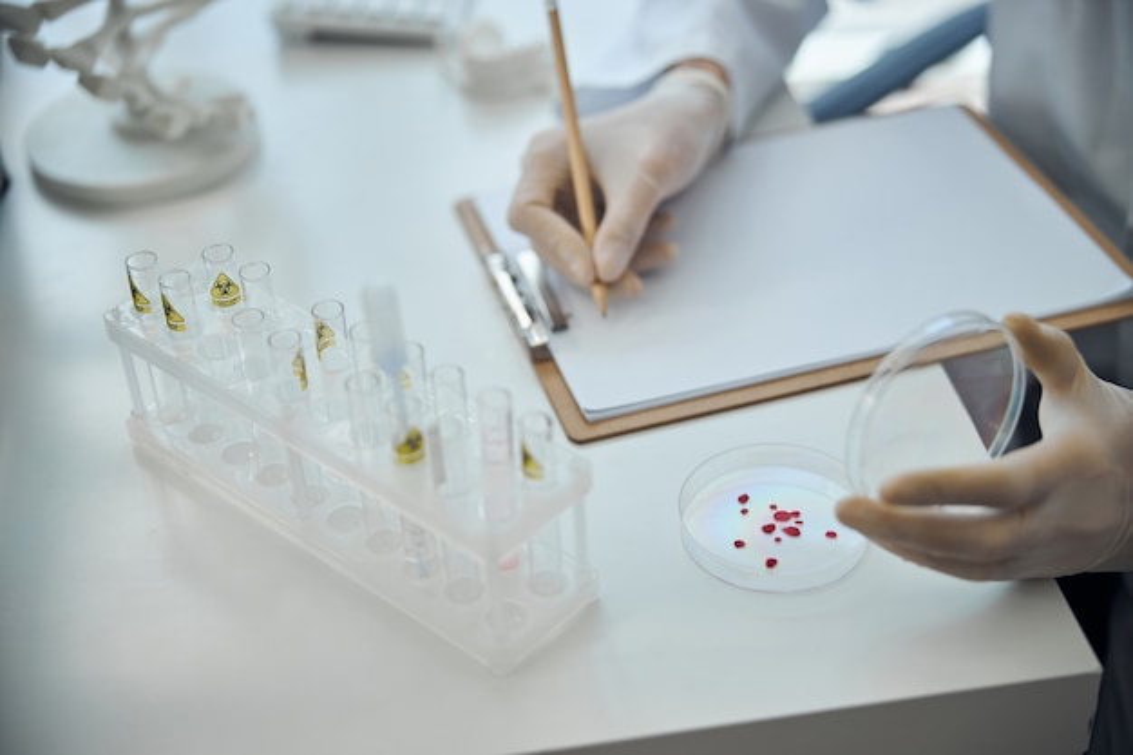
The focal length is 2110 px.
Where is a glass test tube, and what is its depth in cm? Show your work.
Pixel: (536, 478)
Opposite edges: (534, 411), (549, 594)
Apparent size = √((549 - 534)² + (594 - 411)²) = 184 px
Real size ≈ 8.5 cm
Depth = focal length × real size / apparent size = 2110 × 8.5 / 184 = 97.5 cm
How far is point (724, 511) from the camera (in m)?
1.070
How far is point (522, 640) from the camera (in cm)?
98.5
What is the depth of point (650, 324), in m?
1.186
